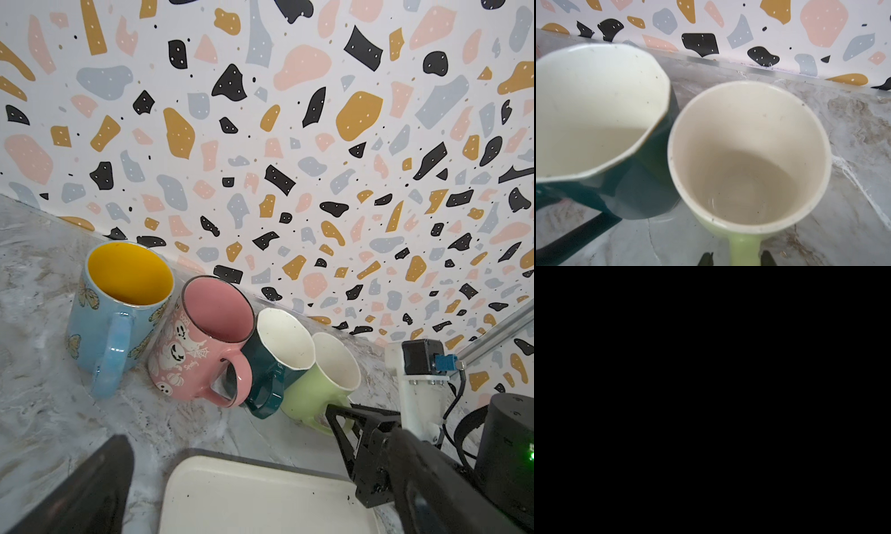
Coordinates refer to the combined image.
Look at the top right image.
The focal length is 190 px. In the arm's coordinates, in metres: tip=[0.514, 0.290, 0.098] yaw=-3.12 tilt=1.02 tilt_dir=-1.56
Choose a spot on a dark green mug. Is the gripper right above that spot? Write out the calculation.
Dark green mug: at (575, 111)
Where the gripper would land: (734, 261)
Error right in the image ≈ -0.099 m
Error up in the image ≈ 0.077 m
Image right, in the arm's axes = (cos(yaw), sin(yaw)) = (cos(-3.12), sin(-3.12)) = (-1.000, -0.022)
Image up, in the arm's axes = (-sin(yaw), cos(yaw)) = (0.022, -1.000)
Move = error right × image right + error up × image up = -0.099 × (-1.000, -0.022) + 0.077 × (0.022, -1.000) = (0.101, -0.075) m
Goal = tip + move = (0.514, 0.290) + (0.101, -0.075) = (0.615, 0.215) m
Length of the move = √(0.101² + (-0.075)²) = 0.126 m
Lined up (within 0.02 m)? 0.126 ≥ 0.02, so no
